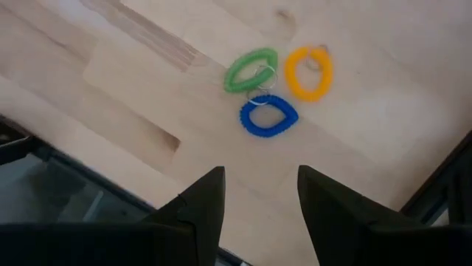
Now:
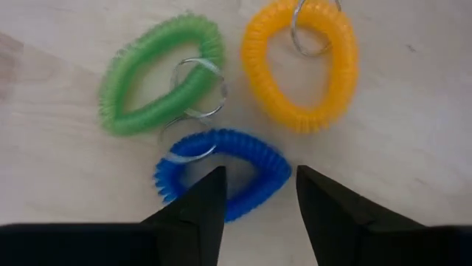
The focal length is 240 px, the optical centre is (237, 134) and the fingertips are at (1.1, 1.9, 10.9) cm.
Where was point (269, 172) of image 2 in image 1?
[289, 117]
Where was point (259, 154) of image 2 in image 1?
[286, 108]
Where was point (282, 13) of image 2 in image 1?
[303, 52]
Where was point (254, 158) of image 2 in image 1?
[283, 109]
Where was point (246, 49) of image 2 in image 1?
[287, 64]
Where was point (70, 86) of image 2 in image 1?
[212, 70]
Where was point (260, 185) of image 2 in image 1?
[284, 121]
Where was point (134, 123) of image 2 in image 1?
[236, 88]
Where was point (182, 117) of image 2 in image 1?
[257, 88]
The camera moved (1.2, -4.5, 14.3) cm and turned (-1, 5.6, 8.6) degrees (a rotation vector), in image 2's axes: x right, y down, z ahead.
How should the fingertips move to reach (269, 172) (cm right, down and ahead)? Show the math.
Match in image 1: (289, 117)
Lens distortion: small
Without the rotation = (289, 117) rotated by (1, -5.6, -8.6) degrees = (262, 107)
Shift in y = 107 - 172 = -65 px
Pixels from centre = 107 - 134 = -27 px
Depth = (focal length · move down - pixels from centre · move ahead) / shift = (240 · (-4.5) - (-27) · 14.3) / (-65) = (-1080 - (-386.1)) / (-65) = -693.9 / (-65) = 10.7 cm
Right of the camera = (x - centre x) · depth / focal length = (269 - 237) · 10.7 / 240 = 1.4 cm
Down from the camera = (y - centre y) · depth / focal length = (172 - 134) · 10.7 / 240 = 1.7 cm
From the fingertips = (right, down, depth) - fingertips = (1.4, 1.7, 10.7) - (1.1, 1.9, 10.9) = (0.3, -0.2, -0.2) cm
Between the fingers? yes
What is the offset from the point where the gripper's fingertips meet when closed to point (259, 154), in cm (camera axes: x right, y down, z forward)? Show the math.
Match in image 1: (286, 108)
Lens distortion: small
Without the rotation = (286, 108) rotated by (1, -5.6, -8.6) degrees = (257, 99)
Shift in y = 99 - 154 = -55 px
Pixels from centre = 99 - 134 = -35 px
Depth = (focal length · move down - pixels from centre · move ahead) / shift = (240 · (-4.5) - (-35) · 14.3) / (-55) = (-1080 - (-500.5)) / (-55) = -579.5 / (-55) = 10.5 cm
Right of the camera = (x - centre x) · depth / focal length = (259 - 237) · 10.5 / 240 = 1.0 cm
Down from the camera = (y - centre y) · depth / focal length = (154 - 134) · 10.5 / 240 = 0.9 cm
From the fingertips = (right, down, depth) - fingertips = (1.0, 0.9, 10.5) - (1.1, 1.9, 10.9) = (-0.1, -1.0, -0.4) cm
Between the fingers? maybe
